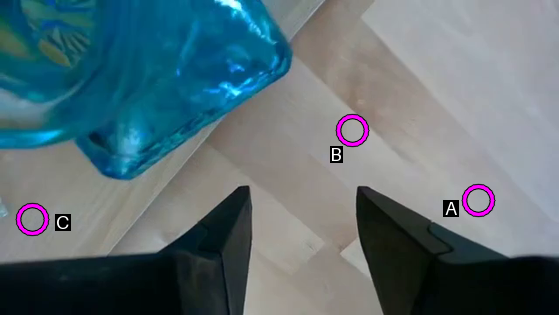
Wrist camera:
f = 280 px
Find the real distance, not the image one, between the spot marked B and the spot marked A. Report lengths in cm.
approx. 12.6 centimeters

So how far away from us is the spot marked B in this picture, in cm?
approx. 21.8 centimeters

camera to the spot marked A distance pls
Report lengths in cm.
approx. 23.4 centimeters

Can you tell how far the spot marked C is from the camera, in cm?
approx. 19.4 centimeters

